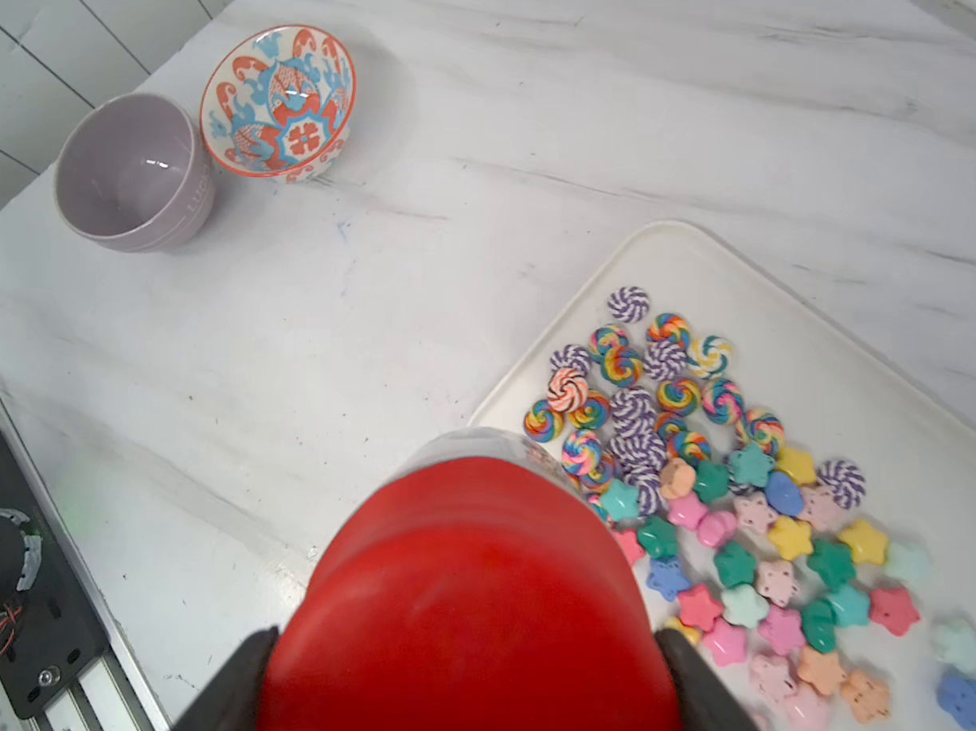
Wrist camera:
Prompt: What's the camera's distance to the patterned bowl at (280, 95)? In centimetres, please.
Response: approximately 43.7 cm

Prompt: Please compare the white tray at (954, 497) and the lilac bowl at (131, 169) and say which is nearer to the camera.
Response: the white tray

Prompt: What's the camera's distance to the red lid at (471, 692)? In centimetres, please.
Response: approximately 7.7 cm

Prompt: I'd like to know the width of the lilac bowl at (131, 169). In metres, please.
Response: approximately 0.121 m

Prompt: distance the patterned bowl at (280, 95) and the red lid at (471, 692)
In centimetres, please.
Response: approximately 46.1 cm

